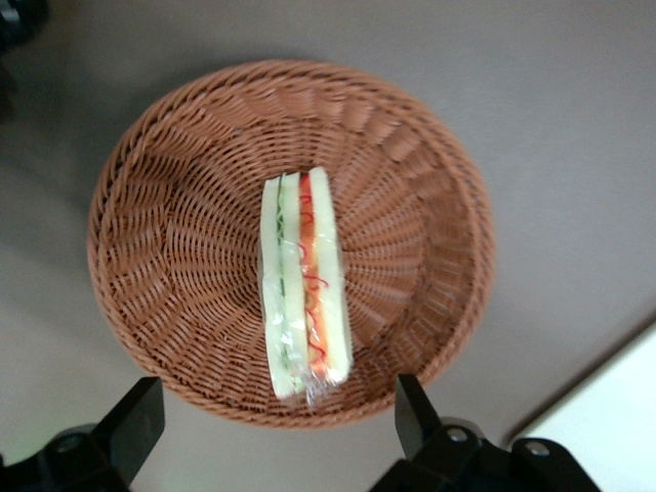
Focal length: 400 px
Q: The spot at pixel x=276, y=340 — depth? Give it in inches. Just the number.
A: 9.6
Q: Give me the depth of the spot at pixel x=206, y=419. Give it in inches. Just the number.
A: 16.2
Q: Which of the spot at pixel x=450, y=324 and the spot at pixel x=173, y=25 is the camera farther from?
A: spot at pixel x=450, y=324
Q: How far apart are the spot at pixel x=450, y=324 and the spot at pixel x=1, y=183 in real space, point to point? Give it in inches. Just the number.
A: 14.5
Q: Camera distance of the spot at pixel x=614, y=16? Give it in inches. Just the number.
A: 11.1
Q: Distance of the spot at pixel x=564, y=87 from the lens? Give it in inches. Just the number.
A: 11.8
